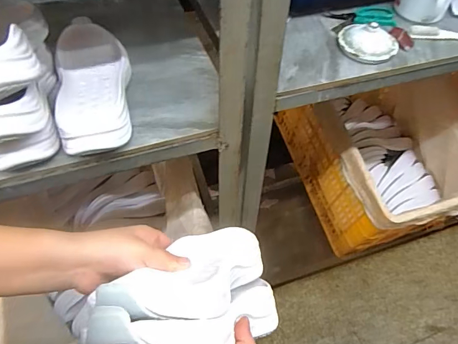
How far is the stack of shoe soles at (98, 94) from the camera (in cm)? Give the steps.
Endpoints: (86, 17), (87, 154)
True size ~ 20.5 cm
Size in the image = sqrt((87 - 86)**2 + (154 - 17)**2) = 137 px
Focal length ~ 390 px
Depth = focal length * true size / size in the image = 390 * 20.5 / 137 = 58.4 cm
